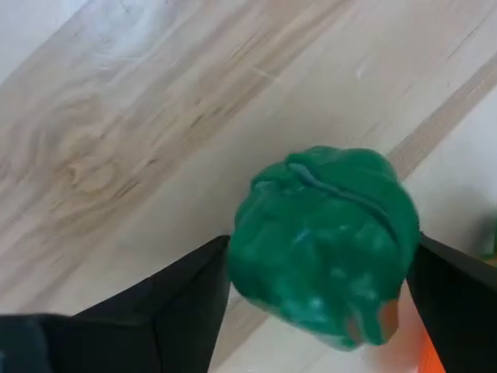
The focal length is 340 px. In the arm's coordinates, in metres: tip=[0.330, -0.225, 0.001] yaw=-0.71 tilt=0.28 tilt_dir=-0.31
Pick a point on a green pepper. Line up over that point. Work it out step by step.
Green pepper: pixel (325, 241)
Spot straight below the gripper: (314, 248)
Offset right in the picture ~ -0.008 m (as if seen from straight overhead; perspective puts the point's pixel right of the landing spot)
Offset up in the picture ~ 0.013 m
Picture right, in the arm's axes = (cos(yaw), sin(yaw)) = (cos(-0.71), sin(-0.71)) = (0.758, -0.652)
Picture up, in the arm's axes = (-sin(yaw), cos(yaw)) = (0.652, 0.758)
Move = offset right * picture right + offset up * picture up = -0.008 * (0.758, -0.652) + 0.013 * (0.652, 0.758) = (0.002, 0.015) m
New position = tip + move = (0.330, -0.225) + (0.002, 0.015) = (0.332, -0.210) m
Distance to move = sqrt(0.002**2 + 0.015**2) = 0.015 m
Lined up before moving (within 0.02 m)? 0.015 < 0.02, so yes
